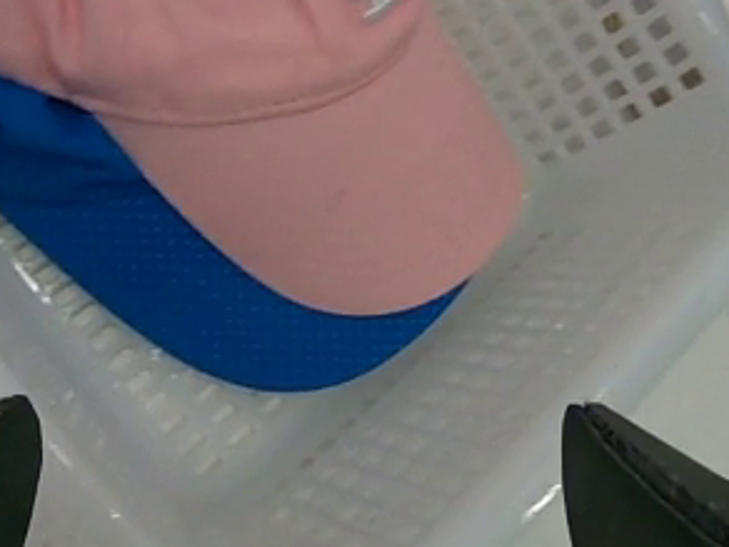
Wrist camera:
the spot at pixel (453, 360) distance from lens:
34.3 cm
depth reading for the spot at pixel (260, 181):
30.1 cm
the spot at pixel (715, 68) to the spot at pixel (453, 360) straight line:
13.4 cm
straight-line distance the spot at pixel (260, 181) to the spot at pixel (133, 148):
3.9 cm
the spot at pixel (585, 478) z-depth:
13.7 cm
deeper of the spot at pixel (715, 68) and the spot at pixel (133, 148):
The spot at pixel (715, 68)
